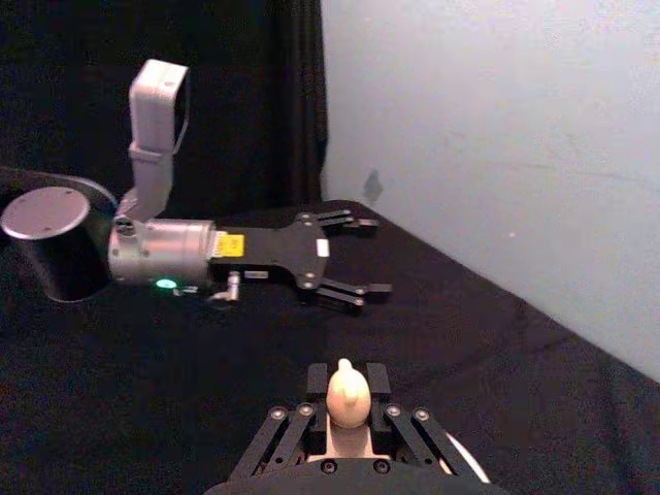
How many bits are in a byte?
Eight
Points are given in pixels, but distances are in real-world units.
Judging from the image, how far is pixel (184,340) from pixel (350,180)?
Measured in 3D, the distance from pixel (184,340) to pixel (350,180) is 54.4 centimeters.
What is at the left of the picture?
A robot arm
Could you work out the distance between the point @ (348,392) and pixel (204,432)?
The real-world distance between the point @ (348,392) and pixel (204,432) is approximately 24.3 centimeters.
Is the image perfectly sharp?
No, slightly soft and grainy
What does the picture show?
A gripper in the foreground holds a small pale, rounded object, with another robot arm and gripper over a black cloth surface near a pale wall.
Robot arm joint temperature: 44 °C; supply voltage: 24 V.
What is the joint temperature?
44 °C
